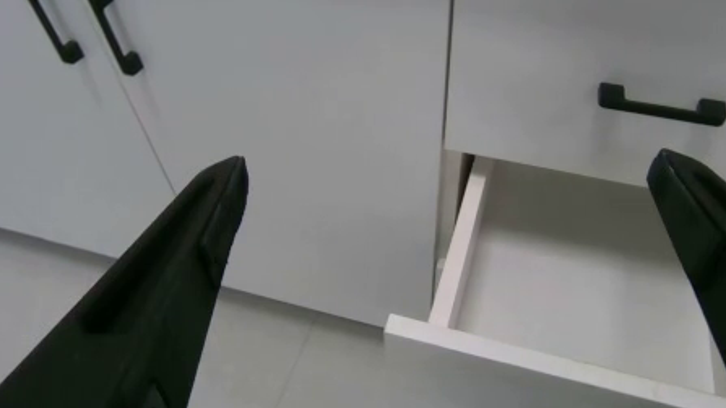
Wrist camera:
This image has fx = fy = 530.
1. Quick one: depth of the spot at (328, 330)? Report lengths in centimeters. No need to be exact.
99 cm.
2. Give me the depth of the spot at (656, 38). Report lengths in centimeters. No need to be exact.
40 cm.
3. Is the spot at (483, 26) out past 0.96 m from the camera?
No.
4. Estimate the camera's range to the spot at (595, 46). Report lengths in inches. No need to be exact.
17 in.
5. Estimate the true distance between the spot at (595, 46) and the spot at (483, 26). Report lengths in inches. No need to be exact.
4 in.
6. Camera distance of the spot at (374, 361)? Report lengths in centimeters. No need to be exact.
95 cm.
